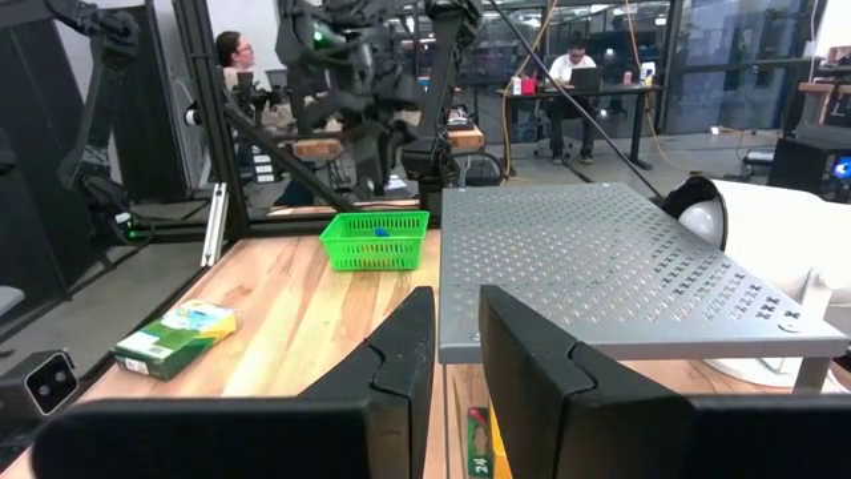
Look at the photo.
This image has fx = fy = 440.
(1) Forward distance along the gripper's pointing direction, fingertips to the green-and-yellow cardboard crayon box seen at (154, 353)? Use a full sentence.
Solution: To be level with the green-and-yellow cardboard crayon box, the gripper must still advance 0.263 metres.
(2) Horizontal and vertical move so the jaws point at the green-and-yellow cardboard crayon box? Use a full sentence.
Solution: Aiming the tool tip at the green-and-yellow cardboard crayon box without moving forward requires 0.277 metres left and 0.199 metres down.
